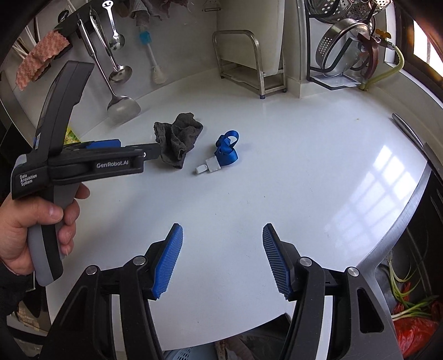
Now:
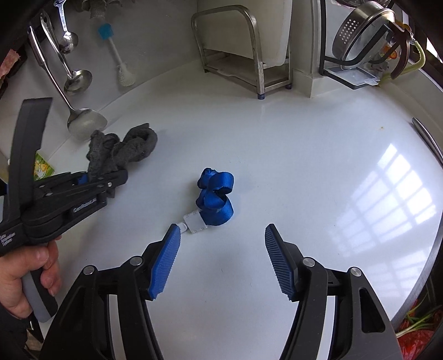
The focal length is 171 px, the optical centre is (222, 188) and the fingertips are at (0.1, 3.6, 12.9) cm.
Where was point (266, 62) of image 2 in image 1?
[265, 71]
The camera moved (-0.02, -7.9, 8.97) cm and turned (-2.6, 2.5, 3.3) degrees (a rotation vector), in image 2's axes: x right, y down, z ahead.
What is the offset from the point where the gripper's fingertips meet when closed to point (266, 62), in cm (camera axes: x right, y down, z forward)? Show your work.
Match in image 1: (265, 71)
Lens distortion: too large to triangulate
Estimated depth ≈ 19.1 cm
Right of the camera ≈ 6.4 cm
Down from the camera ≈ -18.4 cm
Offset = (right, down, depth) − fingertips = (6.4, -18.4, 19.1) − (0.1, 3.6, 12.9) = (6.3, -22.0, 6.2) cm
If I closed now, would that point be between the fingertips? no
